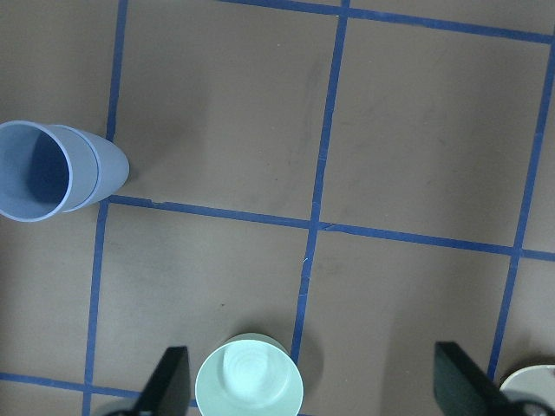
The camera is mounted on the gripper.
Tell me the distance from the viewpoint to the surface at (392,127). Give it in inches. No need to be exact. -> Close to 18 in.
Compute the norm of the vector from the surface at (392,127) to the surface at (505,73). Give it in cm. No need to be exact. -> Straight line: 14 cm.
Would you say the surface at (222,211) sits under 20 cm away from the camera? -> No
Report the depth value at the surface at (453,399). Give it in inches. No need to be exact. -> Estimated at 5 in.
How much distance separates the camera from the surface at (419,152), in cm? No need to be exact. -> The depth is 45 cm.
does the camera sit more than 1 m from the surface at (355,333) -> No
